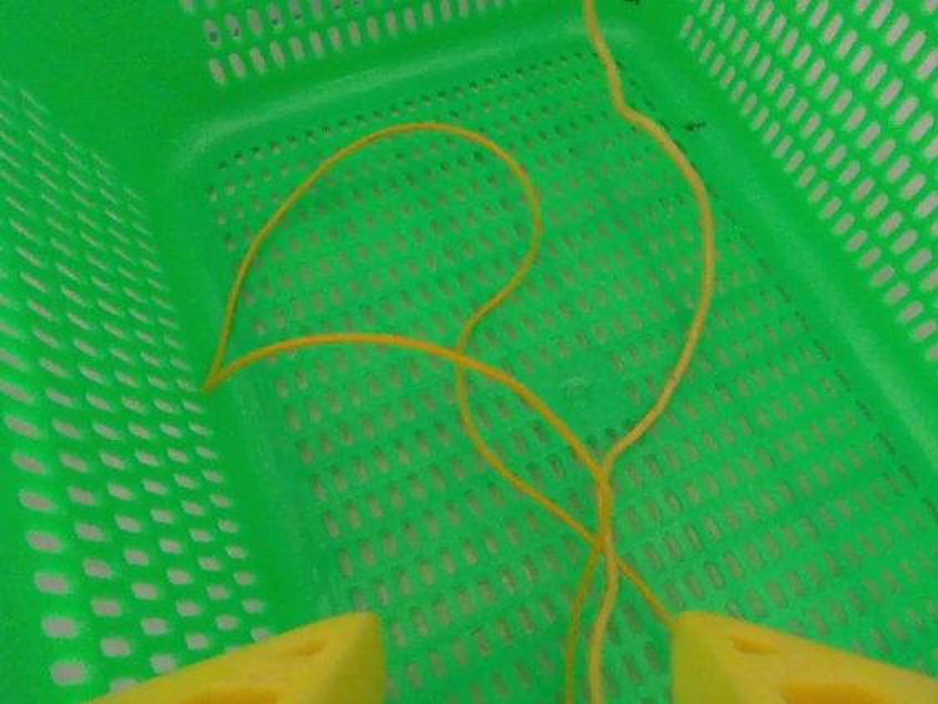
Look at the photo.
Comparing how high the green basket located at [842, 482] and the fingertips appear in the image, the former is higher.
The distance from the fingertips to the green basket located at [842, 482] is 14.0cm.
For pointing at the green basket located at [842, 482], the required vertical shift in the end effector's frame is down.
